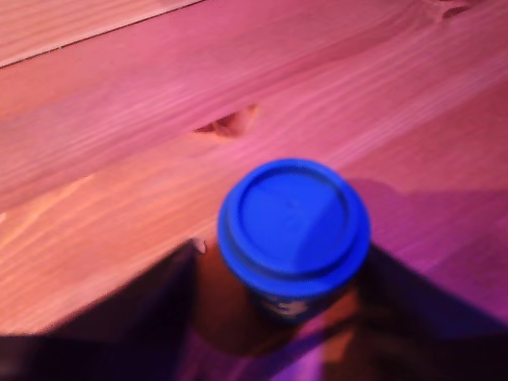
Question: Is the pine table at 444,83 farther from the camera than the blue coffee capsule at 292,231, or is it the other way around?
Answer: the pine table

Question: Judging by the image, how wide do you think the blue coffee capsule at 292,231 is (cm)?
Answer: approx. 3.3 cm

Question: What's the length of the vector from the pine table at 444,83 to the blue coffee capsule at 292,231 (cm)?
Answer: approx. 12.3 cm

